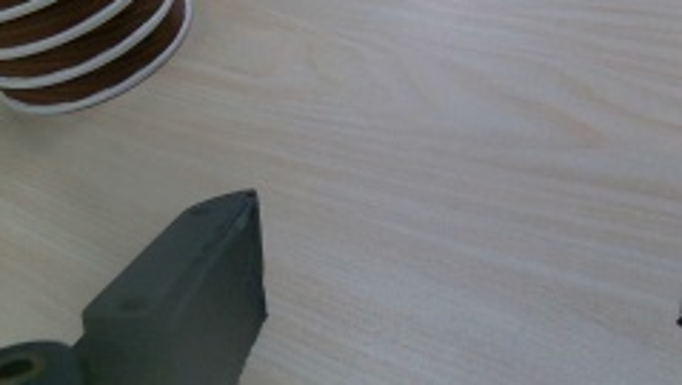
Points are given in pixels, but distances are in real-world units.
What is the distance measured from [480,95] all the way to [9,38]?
0.167m

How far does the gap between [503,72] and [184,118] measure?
118 millimetres

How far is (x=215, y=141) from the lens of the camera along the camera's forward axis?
0.742 ft

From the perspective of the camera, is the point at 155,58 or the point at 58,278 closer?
the point at 58,278

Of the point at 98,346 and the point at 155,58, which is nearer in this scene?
the point at 98,346

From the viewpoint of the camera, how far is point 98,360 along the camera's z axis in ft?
0.231

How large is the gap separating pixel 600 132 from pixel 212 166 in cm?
12.8

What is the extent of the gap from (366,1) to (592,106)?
0.354 feet

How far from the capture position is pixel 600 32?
0.682 feet

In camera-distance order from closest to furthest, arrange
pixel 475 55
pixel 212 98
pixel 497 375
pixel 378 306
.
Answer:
pixel 497 375, pixel 378 306, pixel 475 55, pixel 212 98

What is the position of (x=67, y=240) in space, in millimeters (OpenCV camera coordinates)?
(-89, 16, 215)

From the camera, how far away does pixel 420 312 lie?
0.535 ft

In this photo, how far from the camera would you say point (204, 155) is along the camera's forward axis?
22.4 centimetres

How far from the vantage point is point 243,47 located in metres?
0.257

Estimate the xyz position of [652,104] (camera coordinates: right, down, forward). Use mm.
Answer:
(97, -28, 183)

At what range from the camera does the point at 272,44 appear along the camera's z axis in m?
0.253

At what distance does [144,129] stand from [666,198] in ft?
0.596

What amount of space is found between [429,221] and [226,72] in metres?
0.113

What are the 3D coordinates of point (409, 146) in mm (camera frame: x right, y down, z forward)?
(23, -15, 200)

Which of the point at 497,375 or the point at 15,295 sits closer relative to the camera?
the point at 497,375

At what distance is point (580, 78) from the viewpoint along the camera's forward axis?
0.198 m

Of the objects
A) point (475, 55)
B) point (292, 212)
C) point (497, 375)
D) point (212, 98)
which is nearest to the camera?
point (497, 375)

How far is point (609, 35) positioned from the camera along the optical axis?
206 millimetres
